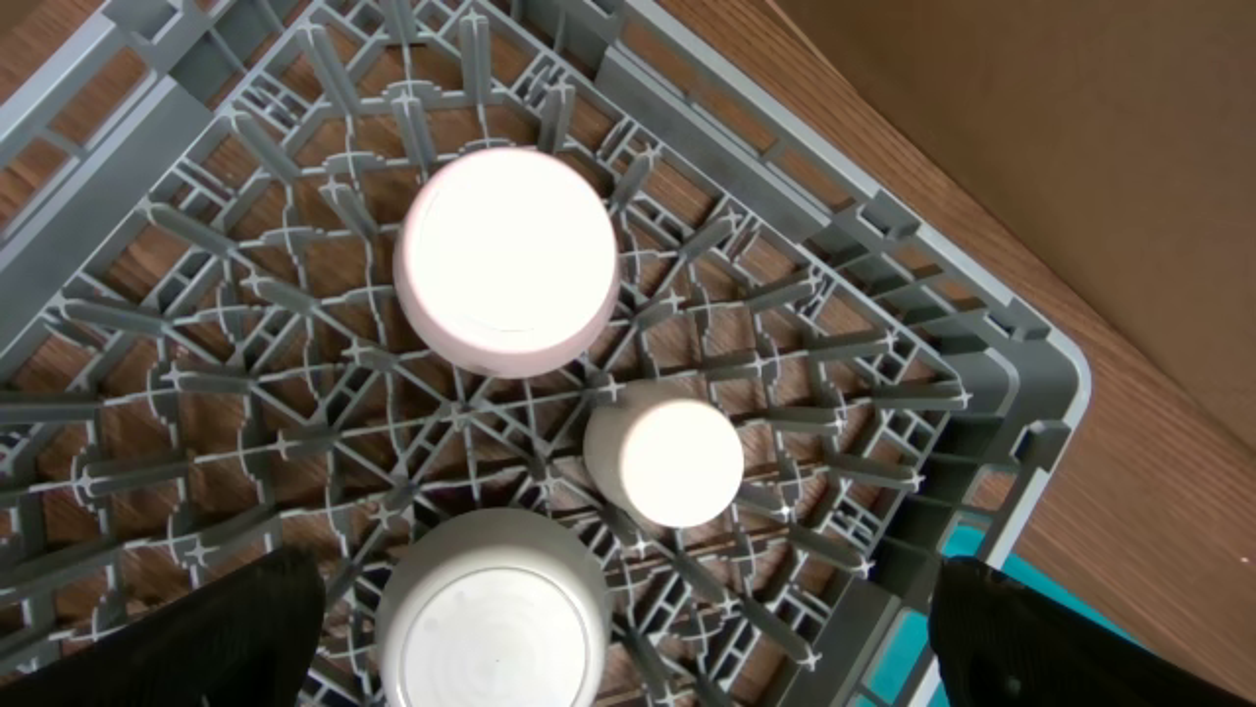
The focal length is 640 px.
Compared to 4 cm, is the upturned pink dish wider? Return JSON.
=> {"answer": true}
Report the depth value at the upturned pink dish. (in centimeters) Return JSON.
=> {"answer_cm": 29.8}
